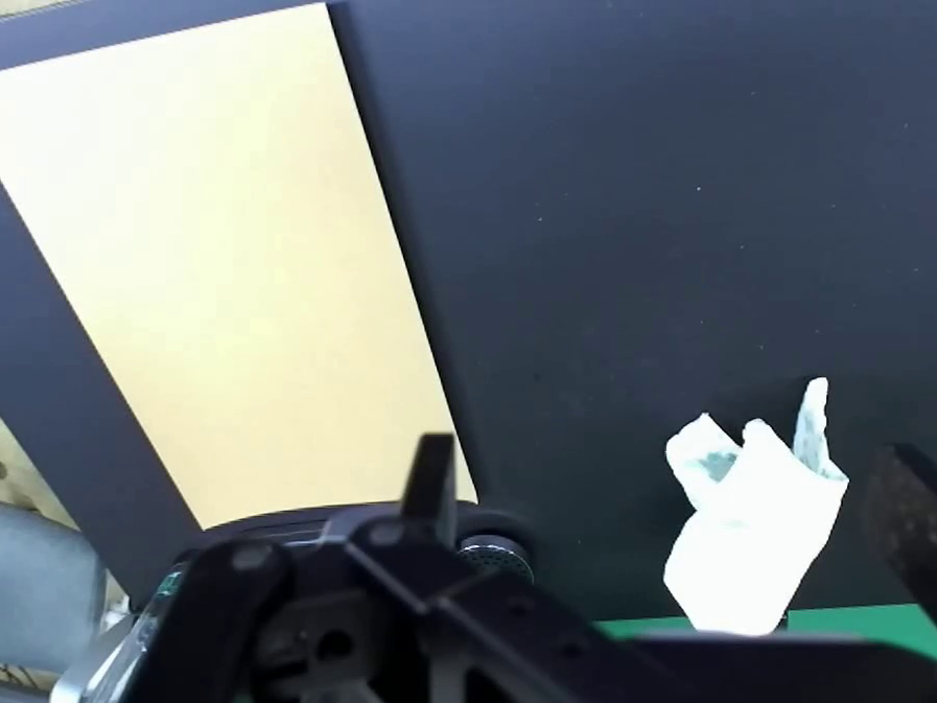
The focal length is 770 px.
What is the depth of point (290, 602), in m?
0.107
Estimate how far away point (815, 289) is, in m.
0.607
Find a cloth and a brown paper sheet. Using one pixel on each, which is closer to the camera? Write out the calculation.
Cloth: at (753, 538), depth: about 56.3 cm
Brown paper sheet: at (213, 271), depth: about 63.9 cm
Depths: 56.3 < 63.9
Answer: cloth
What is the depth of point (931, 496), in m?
0.137
